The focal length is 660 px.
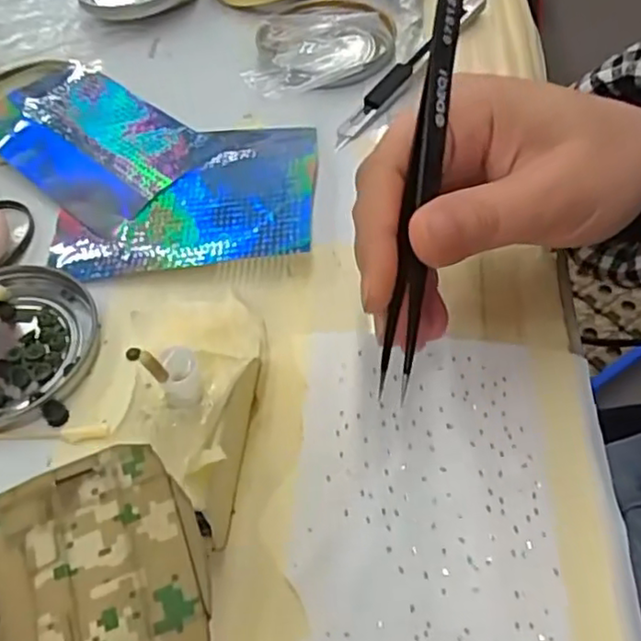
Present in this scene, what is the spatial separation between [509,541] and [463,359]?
0.236ft

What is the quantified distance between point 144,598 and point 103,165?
0.258 metres

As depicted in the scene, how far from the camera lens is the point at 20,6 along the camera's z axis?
1.491 feet

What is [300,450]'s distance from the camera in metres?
0.236

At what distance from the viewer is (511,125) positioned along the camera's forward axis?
0.214 m

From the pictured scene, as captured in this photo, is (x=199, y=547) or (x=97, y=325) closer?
(x=199, y=547)

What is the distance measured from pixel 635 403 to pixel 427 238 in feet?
1.173

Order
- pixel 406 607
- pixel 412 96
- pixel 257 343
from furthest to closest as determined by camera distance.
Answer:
pixel 412 96, pixel 257 343, pixel 406 607

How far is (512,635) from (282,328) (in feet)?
0.455

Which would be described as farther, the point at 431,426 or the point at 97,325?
the point at 97,325

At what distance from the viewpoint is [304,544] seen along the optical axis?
0.705 feet

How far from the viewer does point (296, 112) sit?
35.2 centimetres

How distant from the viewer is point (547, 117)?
21.5 centimetres

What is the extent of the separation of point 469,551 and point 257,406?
0.092 meters

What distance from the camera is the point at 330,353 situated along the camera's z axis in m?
0.261

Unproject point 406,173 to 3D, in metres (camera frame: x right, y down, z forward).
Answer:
(0.027, -0.045, 0.208)

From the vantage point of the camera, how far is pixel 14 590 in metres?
0.122

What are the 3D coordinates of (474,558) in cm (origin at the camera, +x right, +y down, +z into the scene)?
(4.9, 7.7, 20.9)

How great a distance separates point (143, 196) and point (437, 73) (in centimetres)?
16.4

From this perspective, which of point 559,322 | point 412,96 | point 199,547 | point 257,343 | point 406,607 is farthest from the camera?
point 412,96

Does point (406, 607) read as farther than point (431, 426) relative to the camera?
No

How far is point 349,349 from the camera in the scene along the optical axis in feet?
0.858

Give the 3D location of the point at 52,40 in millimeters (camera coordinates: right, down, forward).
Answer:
(-166, -173, 417)
